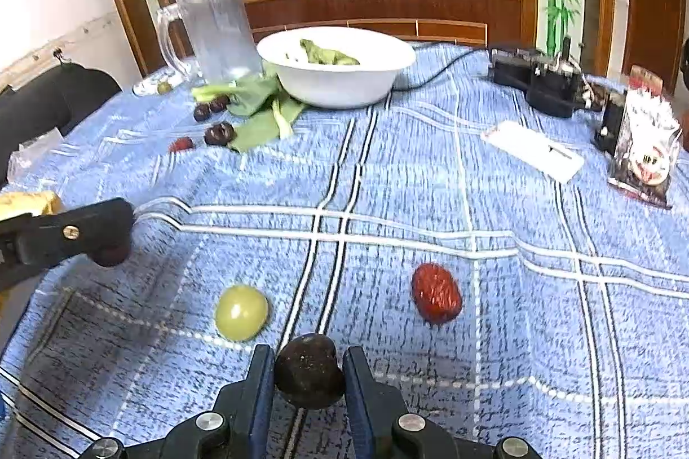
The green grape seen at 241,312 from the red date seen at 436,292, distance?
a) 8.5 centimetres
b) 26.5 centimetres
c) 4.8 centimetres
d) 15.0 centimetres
a)
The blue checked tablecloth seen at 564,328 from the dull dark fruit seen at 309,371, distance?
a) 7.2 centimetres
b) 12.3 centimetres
b)
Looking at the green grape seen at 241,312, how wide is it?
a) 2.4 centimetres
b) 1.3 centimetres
a)
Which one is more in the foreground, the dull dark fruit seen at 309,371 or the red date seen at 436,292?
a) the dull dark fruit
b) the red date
a)
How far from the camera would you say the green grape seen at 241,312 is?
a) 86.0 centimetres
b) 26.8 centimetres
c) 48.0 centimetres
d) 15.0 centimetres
d)
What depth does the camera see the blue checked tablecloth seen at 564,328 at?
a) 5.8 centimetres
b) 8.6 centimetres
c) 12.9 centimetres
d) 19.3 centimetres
c)
